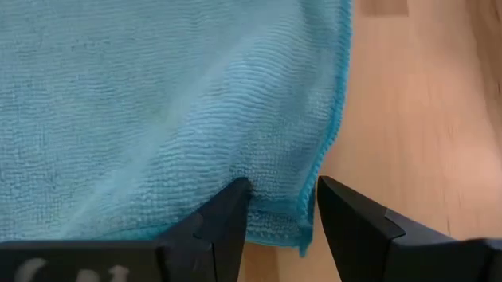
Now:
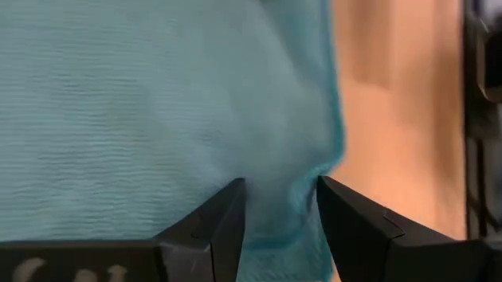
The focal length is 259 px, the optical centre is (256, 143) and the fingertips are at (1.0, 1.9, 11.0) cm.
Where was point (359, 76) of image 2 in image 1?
[368, 9]
